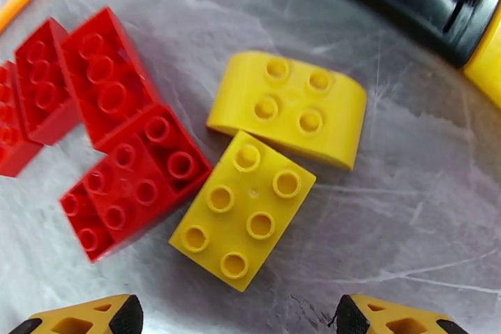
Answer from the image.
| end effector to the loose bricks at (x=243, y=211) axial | 23 millimetres |
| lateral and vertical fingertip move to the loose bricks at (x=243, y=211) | right 0 millimetres / up 26 millimetres |
